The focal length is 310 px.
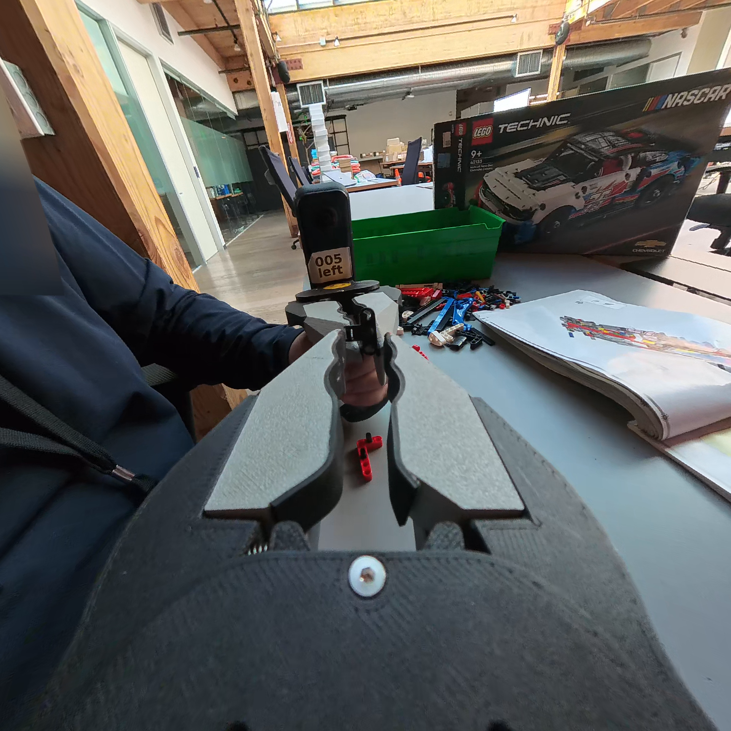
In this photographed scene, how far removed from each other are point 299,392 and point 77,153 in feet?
2.76

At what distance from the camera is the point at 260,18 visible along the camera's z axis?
462.7cm

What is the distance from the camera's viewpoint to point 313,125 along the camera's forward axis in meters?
3.73

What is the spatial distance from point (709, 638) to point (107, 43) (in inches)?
204.94

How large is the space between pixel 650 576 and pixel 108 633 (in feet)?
0.83

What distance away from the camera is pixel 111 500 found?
0.727ft

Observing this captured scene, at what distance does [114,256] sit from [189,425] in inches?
9.57

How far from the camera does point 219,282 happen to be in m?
3.55

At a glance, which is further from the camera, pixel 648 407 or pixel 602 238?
pixel 602 238

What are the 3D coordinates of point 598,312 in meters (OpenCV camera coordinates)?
(0.307, -0.070, 0.403)

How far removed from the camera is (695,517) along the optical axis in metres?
0.20

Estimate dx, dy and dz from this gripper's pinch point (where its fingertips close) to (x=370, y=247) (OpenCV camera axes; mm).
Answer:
(9, -196, 393)

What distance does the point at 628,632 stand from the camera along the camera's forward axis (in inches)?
1.85

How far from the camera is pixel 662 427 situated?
0.23 metres

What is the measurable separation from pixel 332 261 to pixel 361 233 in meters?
0.49

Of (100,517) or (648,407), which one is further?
(648,407)

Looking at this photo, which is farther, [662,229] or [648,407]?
[662,229]

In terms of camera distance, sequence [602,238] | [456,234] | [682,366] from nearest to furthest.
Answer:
[682,366], [456,234], [602,238]

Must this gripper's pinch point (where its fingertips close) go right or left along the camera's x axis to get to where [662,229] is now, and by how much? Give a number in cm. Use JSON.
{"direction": "right", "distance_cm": 53.4}

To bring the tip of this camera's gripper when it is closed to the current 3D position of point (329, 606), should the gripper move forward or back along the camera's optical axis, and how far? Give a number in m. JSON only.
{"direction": "back", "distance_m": 0.106}

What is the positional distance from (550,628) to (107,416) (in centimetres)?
30.7

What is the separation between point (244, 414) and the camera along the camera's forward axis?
88mm

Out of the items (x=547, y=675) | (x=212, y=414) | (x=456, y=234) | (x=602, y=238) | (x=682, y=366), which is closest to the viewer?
(x=547, y=675)

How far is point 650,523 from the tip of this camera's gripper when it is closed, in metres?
0.22

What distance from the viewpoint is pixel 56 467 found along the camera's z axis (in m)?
0.20

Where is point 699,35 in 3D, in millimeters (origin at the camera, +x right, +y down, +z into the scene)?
(5362, -5301, 4928)

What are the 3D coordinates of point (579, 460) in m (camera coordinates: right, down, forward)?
(0.170, 0.075, 0.243)
